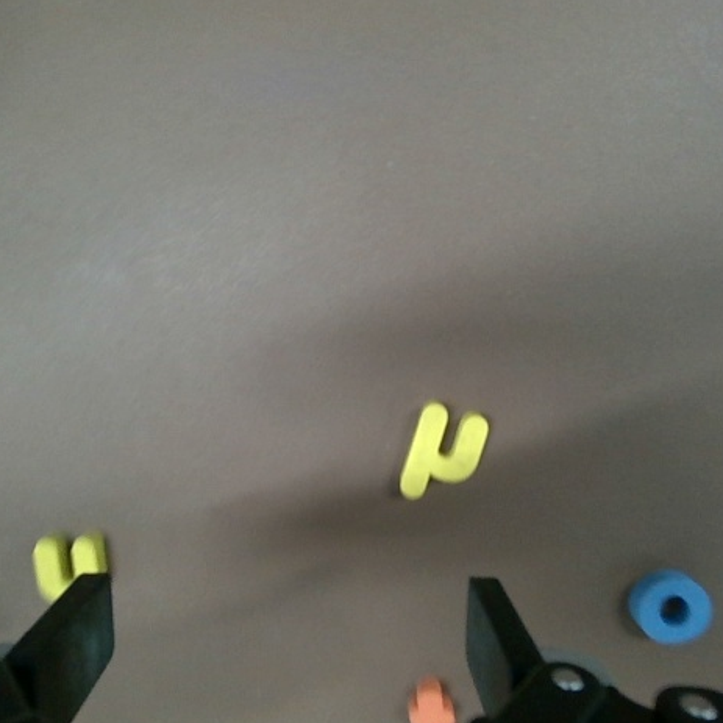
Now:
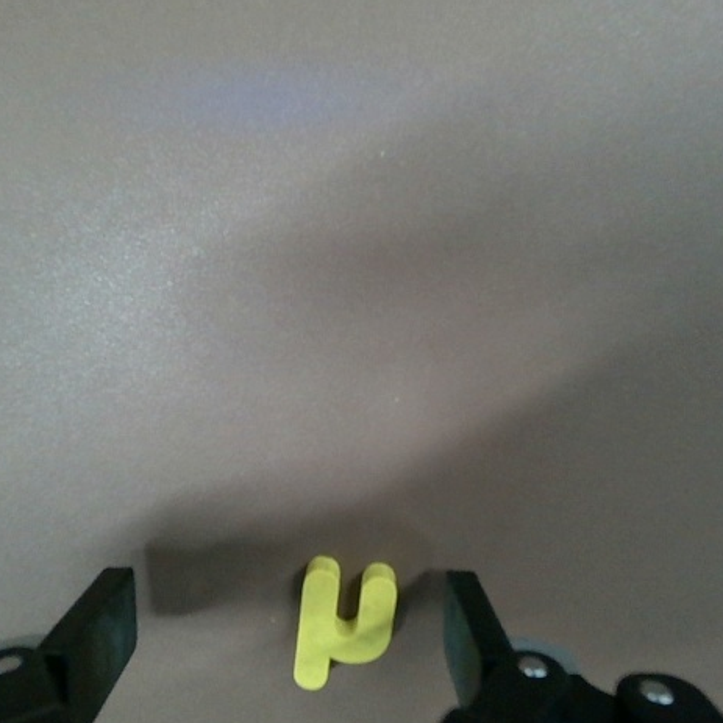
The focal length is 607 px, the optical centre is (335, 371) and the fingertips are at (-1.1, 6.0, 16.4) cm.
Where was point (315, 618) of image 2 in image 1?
[425, 440]
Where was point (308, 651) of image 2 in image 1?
[414, 466]
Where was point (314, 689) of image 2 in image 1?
[415, 498]
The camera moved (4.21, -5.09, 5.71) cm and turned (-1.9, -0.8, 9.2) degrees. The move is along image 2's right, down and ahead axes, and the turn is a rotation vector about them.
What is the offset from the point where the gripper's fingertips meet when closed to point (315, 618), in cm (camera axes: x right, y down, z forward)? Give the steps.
Match in image 1: (425, 440)
Lens distortion: small
Corrected for the turn = (425, 440) rotated by (1.9, 0.8, -9.2) degrees = (442, 404)
Disparity in y = 404 - 618 = -214 px
Pixels from centre = 404 - 371 = 33 px
Depth = (focal length * move down - pixels from centre * move ahead) / disparity = (607 * (-5.09) - 33 * 5.71) / (-214) = (-3089.63 - 188.43) / (-214) = -3278.06 / (-214) = 15.3 cm
Right of the camera = (x - centre x) * depth / focal length = (315 - 335) * 15.3 / 607 = -0.5 cm
Down from the camera = (y - centre y) * depth / focal length = (618 - 371) * 15.3 / 607 = 6.2 cm
Offset = (right, down, depth) - fingertips = (-0.5, 6.2, 15.3) - (-1.1, 6.0, 16.4) = (0.6, 0.2, -1.1) cm
Would the fingertips close on that exact spot? yes
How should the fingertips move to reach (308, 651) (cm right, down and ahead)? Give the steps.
Match in image 1: (414, 466)
Lens distortion: small
Corrected for the turn = (414, 466) rotated by (1.9, 0.8, -9.2) degrees = (435, 431)
Disparity in y = 431 - 651 = -220 px
Pixels from centre = 431 - 371 = 60 px
Depth = (focal length * move down - pixels from centre * move ahead) / disparity = (607 * (-5.09) - 60 * 5.71) / (-220) = (-3089.63 - 342.6) / (-220) = -3432.23 / (-220) = 15.6 cm
Right of the camera = (x - centre x) * depth / focal length = (308 - 335) * 15.6 / 607 = -0.7 cm
Down from the camera = (y - centre y) * depth / focal length = (651 - 371) * 15.6 / 607 = 7.2 cm
Offset = (right, down, depth) - fingertips = (-0.7, 7.2, 15.6) - (-1.1, 6.0, 16.4) = (0.4, 1.2, -0.8) cm
Would the fingertips close on that exact spot? maybe
